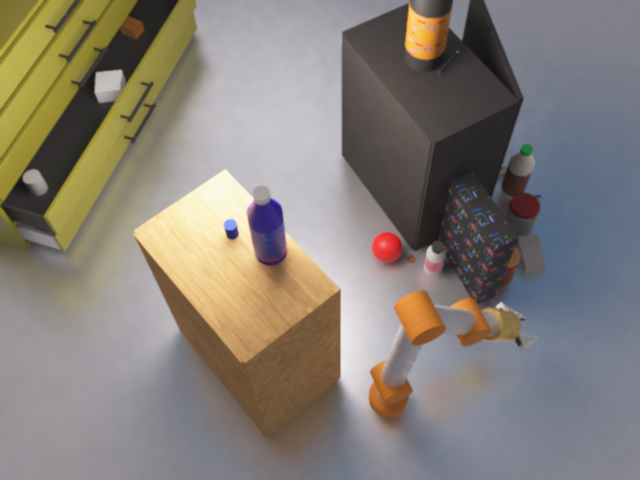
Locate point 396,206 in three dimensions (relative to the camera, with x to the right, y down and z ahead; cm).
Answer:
(19.7, -8.6, 186.2)

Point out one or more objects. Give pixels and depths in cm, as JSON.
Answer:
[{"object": "block", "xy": [531, 254], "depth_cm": 185.2}]

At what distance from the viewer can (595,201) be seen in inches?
77.46

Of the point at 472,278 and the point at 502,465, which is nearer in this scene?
the point at 502,465

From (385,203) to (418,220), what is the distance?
17.0cm

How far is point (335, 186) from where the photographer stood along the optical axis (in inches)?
79.28

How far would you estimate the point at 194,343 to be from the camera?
1697mm

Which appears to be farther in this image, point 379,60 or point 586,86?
point 586,86

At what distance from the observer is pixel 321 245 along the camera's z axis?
75.52 inches

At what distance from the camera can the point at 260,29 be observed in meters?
2.33

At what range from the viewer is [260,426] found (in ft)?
5.30

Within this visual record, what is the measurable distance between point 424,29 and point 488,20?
26.4 centimetres

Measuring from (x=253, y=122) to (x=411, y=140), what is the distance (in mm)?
686

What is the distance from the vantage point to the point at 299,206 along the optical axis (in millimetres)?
1983

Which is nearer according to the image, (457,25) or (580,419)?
(580,419)

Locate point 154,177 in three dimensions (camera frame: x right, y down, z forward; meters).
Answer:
(-0.469, -0.177, 2.045)

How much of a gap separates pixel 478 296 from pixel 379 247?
27.4 cm

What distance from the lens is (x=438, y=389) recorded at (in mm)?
1710
